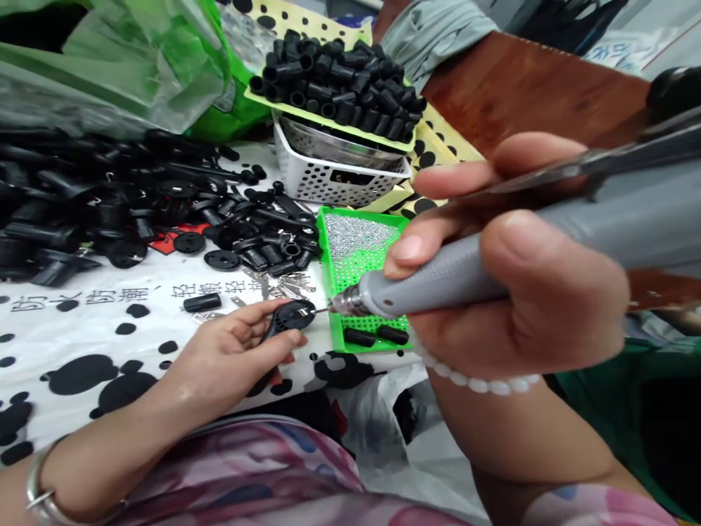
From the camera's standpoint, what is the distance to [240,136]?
1.286ft

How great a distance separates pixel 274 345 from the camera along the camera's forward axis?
0.159m

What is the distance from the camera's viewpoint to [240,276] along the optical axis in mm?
244

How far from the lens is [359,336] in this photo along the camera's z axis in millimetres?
225

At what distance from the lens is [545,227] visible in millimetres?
59

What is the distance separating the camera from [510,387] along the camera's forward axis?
109 millimetres

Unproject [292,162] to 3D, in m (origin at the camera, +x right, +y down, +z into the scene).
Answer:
(-0.074, -0.166, 0.276)

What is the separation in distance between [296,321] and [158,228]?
0.217m

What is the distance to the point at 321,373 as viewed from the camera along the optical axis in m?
0.217

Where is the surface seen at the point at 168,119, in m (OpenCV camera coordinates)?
(-0.225, -0.236, 0.256)

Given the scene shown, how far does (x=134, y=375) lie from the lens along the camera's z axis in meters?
0.158

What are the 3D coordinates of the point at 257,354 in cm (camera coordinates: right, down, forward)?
(-6.4, 8.3, 14.9)

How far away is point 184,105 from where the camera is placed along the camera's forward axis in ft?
0.841
